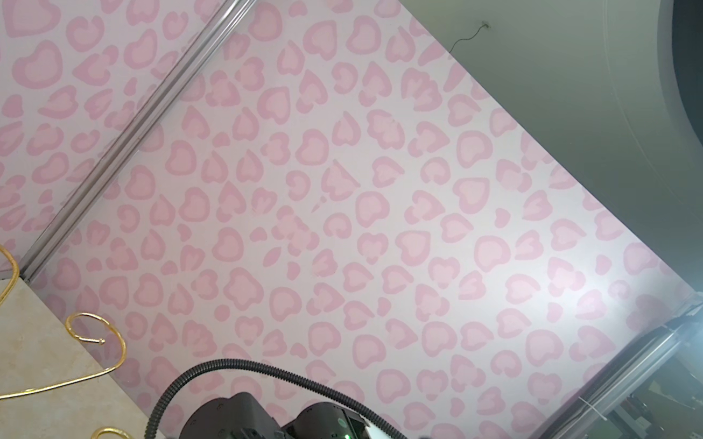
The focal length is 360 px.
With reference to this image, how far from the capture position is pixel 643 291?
0.795m

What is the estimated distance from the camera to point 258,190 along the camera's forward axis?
29.86 inches

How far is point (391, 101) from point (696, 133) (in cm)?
204.8

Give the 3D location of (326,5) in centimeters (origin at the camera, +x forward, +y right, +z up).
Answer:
(76.9, -5.8, 40.0)

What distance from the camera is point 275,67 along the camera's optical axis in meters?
0.761

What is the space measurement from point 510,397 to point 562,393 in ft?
0.330

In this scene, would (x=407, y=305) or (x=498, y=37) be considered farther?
(x=498, y=37)

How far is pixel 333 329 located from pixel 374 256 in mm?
170

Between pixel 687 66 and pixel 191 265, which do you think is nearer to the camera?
pixel 191 265

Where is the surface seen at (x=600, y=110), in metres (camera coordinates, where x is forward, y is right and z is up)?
(2.304, 1.349, 0.546)

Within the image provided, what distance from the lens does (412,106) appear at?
787mm

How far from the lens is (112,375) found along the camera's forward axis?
72.2 cm

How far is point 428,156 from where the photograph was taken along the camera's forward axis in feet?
2.586

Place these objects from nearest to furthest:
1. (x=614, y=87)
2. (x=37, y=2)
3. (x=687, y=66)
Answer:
(x=37, y=2) → (x=687, y=66) → (x=614, y=87)

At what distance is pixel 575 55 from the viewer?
84.62 inches

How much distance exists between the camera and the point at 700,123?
6.815ft

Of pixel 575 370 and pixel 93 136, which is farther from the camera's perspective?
pixel 575 370

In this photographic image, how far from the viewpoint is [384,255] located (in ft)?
2.549

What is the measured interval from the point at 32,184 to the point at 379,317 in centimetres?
71.2

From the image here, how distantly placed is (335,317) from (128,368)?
18.86 inches

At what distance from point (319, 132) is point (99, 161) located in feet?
1.525

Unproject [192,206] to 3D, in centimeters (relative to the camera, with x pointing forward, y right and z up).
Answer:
(74.7, -34.6, 2.5)

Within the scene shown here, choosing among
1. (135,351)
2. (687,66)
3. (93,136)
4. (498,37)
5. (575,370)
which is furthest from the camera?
(498,37)
